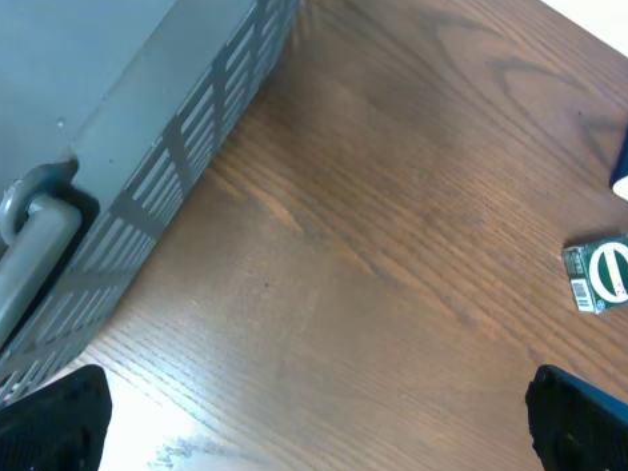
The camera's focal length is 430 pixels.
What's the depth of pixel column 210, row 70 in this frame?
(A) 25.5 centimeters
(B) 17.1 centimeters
B
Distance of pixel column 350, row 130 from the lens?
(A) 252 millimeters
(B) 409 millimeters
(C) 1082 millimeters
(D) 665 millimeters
B
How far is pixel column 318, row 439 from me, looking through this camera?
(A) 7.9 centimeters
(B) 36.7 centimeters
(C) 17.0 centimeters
B
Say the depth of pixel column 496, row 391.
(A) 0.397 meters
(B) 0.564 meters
A
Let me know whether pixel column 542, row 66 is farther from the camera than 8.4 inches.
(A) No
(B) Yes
B
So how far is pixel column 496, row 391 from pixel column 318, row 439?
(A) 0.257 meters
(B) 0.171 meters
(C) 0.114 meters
B
